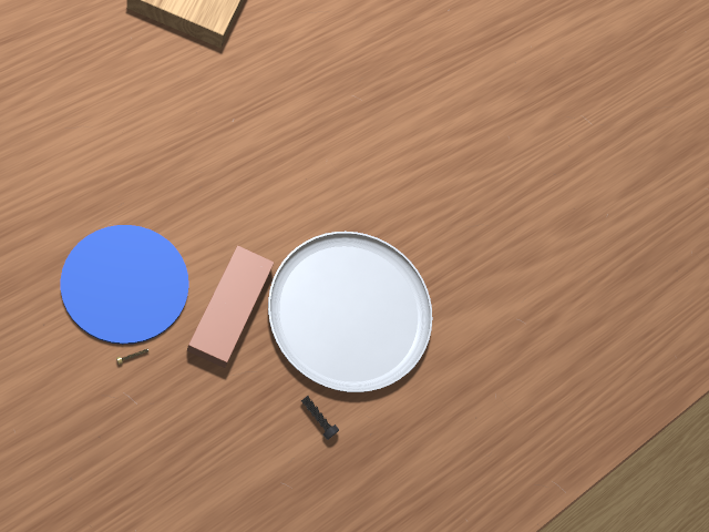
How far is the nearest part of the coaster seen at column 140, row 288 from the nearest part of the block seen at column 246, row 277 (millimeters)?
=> 17
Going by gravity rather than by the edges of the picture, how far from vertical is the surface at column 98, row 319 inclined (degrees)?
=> 90
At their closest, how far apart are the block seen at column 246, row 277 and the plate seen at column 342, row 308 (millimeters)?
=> 5
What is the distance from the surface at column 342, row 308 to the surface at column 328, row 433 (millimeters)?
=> 105
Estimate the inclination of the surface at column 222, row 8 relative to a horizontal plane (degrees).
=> 0
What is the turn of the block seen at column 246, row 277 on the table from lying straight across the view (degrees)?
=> 68
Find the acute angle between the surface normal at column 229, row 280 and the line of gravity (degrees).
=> 0
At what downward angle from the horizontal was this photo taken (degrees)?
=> 66
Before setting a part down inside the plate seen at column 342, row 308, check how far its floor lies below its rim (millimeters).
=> 8
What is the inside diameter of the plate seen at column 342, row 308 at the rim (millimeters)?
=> 131
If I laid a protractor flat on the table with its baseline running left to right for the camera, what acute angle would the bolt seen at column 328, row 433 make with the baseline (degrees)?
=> 50
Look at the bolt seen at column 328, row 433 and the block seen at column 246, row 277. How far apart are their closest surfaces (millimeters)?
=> 63
